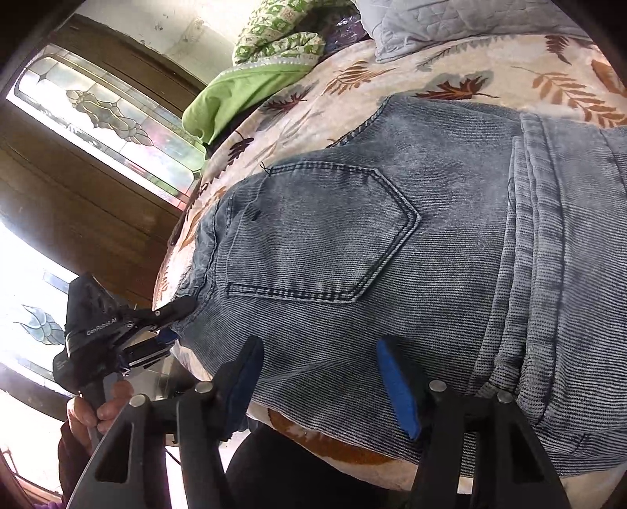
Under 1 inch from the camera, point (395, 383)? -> nope
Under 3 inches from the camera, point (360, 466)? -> nope
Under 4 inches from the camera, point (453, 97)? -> nope
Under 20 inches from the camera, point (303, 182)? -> yep
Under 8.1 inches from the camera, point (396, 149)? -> yep
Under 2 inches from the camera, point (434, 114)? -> nope
